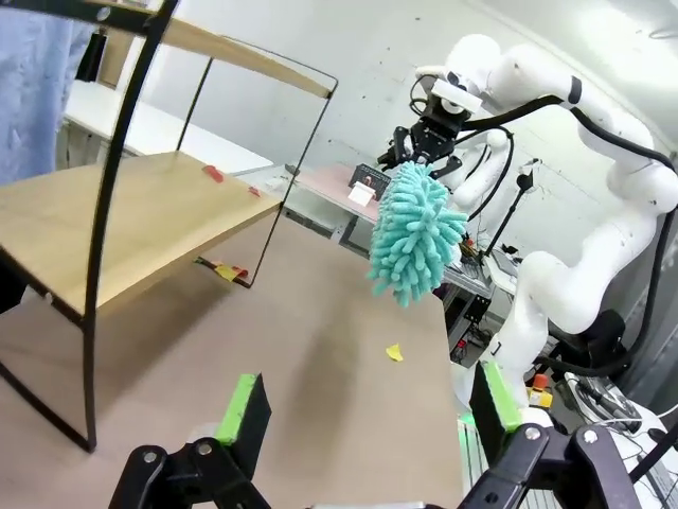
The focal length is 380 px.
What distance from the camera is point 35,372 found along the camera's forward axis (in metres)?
0.29

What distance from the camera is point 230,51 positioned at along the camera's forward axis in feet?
0.73

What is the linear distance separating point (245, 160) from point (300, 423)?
1.13m

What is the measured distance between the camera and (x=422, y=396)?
571 mm

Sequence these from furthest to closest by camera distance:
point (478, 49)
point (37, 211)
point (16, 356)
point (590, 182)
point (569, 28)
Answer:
point (590, 182) > point (569, 28) > point (478, 49) > point (16, 356) > point (37, 211)

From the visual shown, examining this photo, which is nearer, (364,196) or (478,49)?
(478,49)

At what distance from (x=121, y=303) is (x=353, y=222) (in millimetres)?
1828

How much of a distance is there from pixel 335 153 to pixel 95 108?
2476 mm

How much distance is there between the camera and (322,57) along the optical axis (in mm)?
3174

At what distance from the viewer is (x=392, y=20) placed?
9.647ft

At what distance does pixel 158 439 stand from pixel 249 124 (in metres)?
3.11

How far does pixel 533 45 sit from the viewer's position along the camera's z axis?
272.5cm

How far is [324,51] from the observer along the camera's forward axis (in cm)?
315.0

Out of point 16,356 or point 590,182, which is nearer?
point 16,356

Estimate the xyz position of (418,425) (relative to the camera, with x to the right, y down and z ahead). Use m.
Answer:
(0.113, 0.236, 0.505)

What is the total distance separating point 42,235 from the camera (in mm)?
239

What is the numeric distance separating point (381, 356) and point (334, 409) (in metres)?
0.18

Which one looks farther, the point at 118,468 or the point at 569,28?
the point at 569,28

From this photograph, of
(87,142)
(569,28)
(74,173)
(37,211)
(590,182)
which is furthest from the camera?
(590,182)

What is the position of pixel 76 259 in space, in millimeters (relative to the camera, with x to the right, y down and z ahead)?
(-197, -1, 240)

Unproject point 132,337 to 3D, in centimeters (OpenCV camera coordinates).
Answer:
(-25.0, 9.4, 41.2)

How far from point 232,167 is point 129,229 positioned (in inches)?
37.87

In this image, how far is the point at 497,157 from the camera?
1670mm
